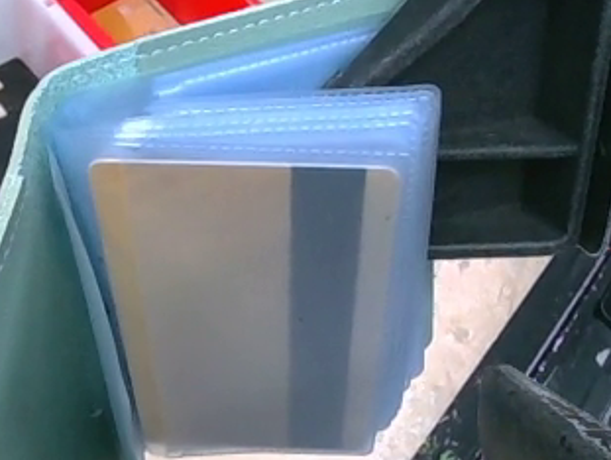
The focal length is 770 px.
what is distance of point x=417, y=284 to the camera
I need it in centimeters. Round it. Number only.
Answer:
16
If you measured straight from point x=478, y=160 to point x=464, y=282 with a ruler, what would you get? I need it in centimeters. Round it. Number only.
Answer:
44
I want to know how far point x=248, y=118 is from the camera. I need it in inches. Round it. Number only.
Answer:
5
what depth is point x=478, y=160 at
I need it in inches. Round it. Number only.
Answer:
7
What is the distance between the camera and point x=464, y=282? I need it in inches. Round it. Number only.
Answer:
23
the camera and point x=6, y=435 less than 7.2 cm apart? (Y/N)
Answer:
N
